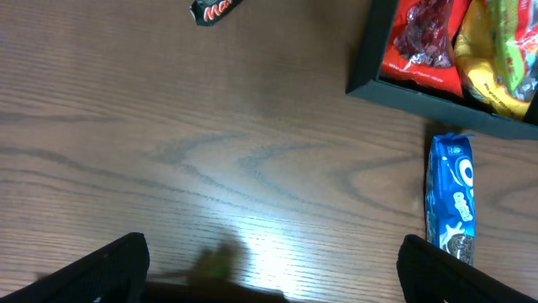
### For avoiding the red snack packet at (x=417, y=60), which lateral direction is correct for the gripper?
Left

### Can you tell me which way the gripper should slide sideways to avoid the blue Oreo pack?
Left

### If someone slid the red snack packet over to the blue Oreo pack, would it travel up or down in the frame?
Down

